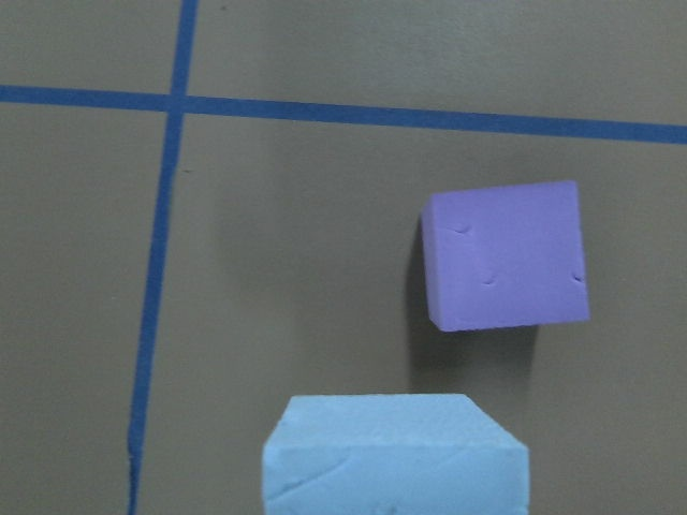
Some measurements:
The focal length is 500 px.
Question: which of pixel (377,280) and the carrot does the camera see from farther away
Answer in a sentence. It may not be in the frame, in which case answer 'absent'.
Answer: absent

Question: Which has more distance from the camera: pixel (87,280) or the purple block? Answer in a sentence. It may not be in the frame, in which case answer 'absent'.
Answer: Pixel (87,280) sits farther back.

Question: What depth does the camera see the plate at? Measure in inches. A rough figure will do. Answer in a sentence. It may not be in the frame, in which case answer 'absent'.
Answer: absent

Question: Distance of pixel (268,324) from camera < 5 inches?
Answer: nope

